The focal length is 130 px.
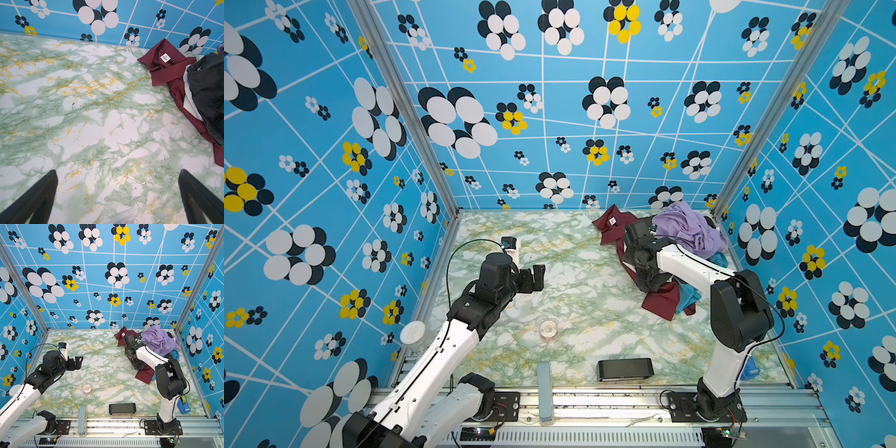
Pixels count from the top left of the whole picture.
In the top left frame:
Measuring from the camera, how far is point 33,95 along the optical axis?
1.106 feet

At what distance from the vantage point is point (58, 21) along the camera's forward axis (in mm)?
427

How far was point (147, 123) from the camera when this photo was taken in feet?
1.263

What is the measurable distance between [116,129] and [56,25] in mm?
404

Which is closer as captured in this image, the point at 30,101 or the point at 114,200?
the point at 114,200

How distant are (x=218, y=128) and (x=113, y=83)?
365mm

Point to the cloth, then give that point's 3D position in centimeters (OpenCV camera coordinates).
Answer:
(211, 93), at (30.5, -5.4, 37.0)

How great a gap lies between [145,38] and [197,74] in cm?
28.9

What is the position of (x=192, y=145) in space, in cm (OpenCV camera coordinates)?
(25.3, 9.5, 38.8)

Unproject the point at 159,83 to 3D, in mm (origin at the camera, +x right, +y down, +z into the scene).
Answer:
(177, -101, 451)

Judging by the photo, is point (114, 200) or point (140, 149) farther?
point (140, 149)

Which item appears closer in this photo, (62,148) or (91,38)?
(62,148)

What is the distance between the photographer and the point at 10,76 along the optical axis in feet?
1.126

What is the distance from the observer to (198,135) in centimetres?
40.9

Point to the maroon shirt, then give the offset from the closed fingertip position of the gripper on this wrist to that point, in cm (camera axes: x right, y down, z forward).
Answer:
(167, 67), offset (20.3, -19.9, 35.3)

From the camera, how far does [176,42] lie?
1.949ft

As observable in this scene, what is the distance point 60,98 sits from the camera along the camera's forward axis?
0.352m

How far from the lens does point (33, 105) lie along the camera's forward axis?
0.327 m

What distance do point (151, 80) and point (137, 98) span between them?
0.112 metres
